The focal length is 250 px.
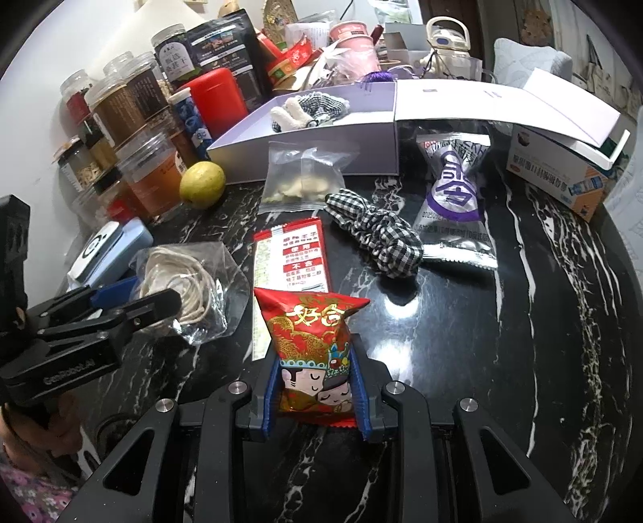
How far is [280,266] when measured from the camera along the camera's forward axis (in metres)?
0.174

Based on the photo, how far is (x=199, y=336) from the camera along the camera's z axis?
0.160m

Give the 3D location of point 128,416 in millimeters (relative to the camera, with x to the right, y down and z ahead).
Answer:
(-152, 116, 132)

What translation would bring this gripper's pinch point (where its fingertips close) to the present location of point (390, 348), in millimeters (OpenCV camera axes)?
(40, 5, 1)

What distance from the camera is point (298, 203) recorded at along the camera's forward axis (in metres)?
0.220

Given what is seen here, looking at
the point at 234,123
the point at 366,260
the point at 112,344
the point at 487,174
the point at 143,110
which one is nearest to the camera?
the point at 112,344

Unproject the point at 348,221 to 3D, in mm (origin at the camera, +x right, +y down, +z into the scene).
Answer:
(23, -38, 175)

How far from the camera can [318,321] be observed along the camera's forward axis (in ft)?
0.308

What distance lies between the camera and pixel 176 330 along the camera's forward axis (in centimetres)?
15.5

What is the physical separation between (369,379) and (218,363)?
4.35 inches

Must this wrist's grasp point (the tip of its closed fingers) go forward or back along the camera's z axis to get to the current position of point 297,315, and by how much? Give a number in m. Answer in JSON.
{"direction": "back", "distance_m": 0.035}

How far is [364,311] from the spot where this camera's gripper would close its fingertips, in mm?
37

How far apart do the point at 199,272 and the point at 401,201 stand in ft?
0.563

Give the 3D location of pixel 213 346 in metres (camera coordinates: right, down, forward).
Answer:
(-0.072, 0.051, 0.158)

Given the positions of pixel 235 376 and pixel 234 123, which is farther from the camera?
pixel 234 123

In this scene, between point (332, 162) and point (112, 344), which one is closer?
point (112, 344)

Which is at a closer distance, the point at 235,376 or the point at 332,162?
the point at 235,376

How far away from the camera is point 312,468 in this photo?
0.325 ft

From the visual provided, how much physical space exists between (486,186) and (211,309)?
0.859 feet

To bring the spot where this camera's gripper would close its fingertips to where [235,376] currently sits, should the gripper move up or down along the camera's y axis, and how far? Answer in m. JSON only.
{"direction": "down", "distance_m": 0.028}

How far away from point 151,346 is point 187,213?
0.601ft

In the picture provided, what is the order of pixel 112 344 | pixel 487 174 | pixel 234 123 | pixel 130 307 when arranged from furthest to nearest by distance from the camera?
pixel 234 123 > pixel 487 174 > pixel 130 307 > pixel 112 344

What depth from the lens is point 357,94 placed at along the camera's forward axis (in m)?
0.328

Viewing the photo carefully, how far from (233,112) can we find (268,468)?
1.392ft

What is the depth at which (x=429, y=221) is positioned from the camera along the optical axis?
145mm

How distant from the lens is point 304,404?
93 millimetres

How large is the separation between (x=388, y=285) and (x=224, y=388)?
0.116 metres
